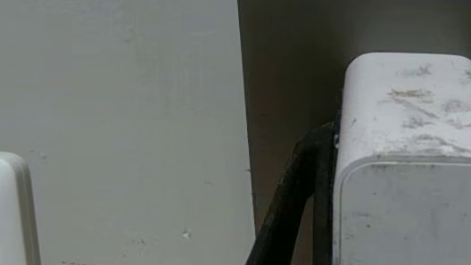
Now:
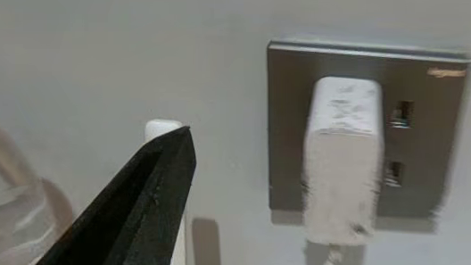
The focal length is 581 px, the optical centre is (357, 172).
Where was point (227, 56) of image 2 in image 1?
[158, 20]
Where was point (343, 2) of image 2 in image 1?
out of view
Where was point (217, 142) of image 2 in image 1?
[148, 196]
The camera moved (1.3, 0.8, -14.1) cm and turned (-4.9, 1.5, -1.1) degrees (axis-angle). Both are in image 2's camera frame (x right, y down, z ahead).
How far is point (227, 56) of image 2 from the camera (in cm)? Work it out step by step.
Same point in image 1: (158, 20)
Lens distortion: small
With the camera's turn undone = (158, 20) rotated by (4.9, -1.5, 1.1) degrees = (139, -40)
Disparity in y = -40 − 56 = -96 px
Pixels from centre = -40 − 172 = -212 px
Depth = (focal length × move down − pixels from centre × move ahead) ÷ disparity = (581 × 0.8 − (-212) × (-14.1)) ÷ (-96) = (464.8 − 2989.2) ÷ (-96) = -2524.4 ÷ (-96) = 26.3 cm
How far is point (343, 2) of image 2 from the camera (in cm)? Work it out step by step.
Same point in image 1: out of view, so can't triangulate
Depth by eye ≈ 25.3 cm
